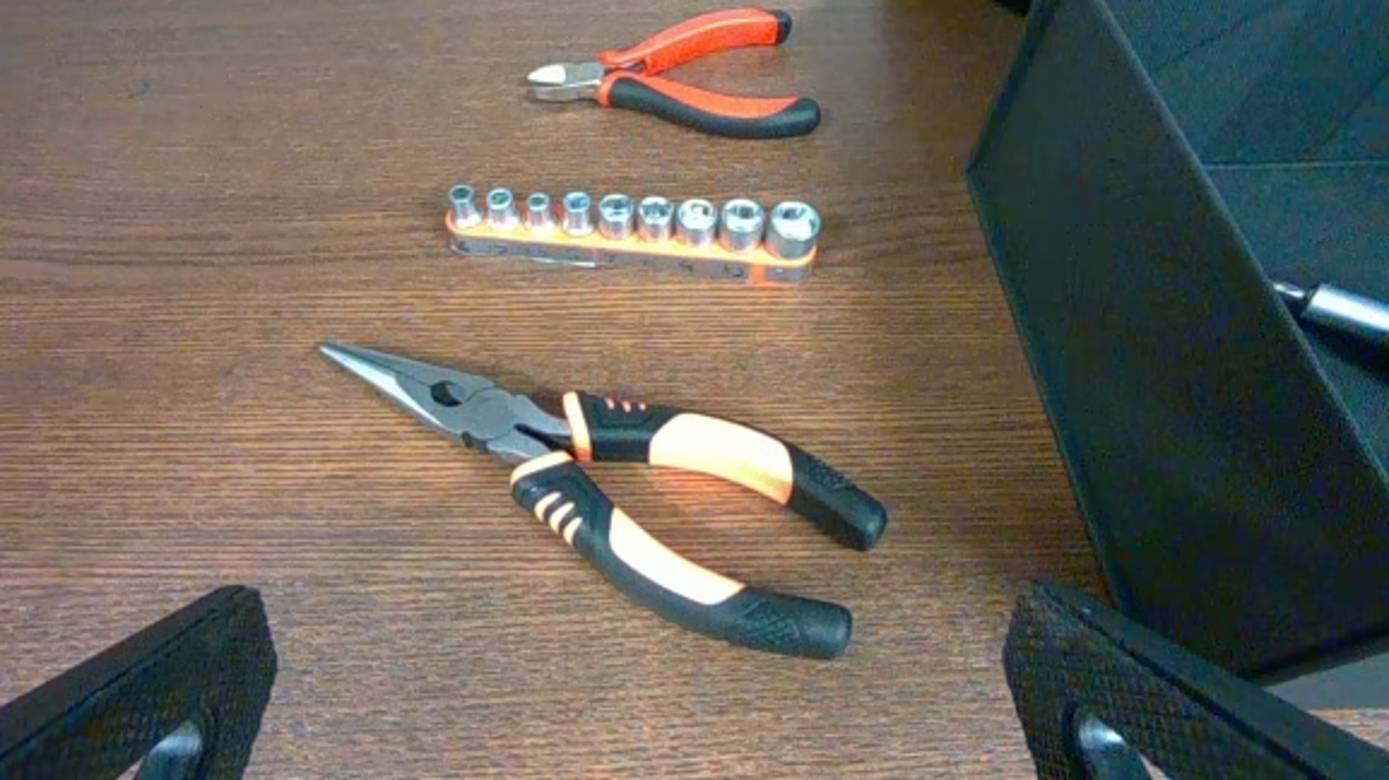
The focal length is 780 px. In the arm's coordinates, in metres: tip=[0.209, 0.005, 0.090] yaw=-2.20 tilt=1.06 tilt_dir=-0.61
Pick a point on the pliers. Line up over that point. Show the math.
Pliers: pixel (607, 429)
Spot straight below the gripper: (646, 747)
Error right in the image ≈ -0.010 m
Error up in the image ≈ 0.075 m
Image right, in the arm's axes = (cos(yaw), sin(yaw)) = (cos(-2.20), sin(-2.20)) = (-0.589, -0.808)
Image up, in the arm's axes = (-sin(yaw), cos(yaw)) = (0.808, -0.589)
Move = error right · image right + error up · image up = -0.010 · (-0.589, -0.808) + 0.075 · (0.808, -0.589) = (0.066, -0.036) m
Target = tip + move = (0.209, 0.005) + (0.066, -0.036) = (0.275, -0.031) m
Length of the move = √(0.066² + (-0.036)²) = 0.075 m
Lined up before the move (within 0.02 m)? 0.075 ≥ 0.02, so no
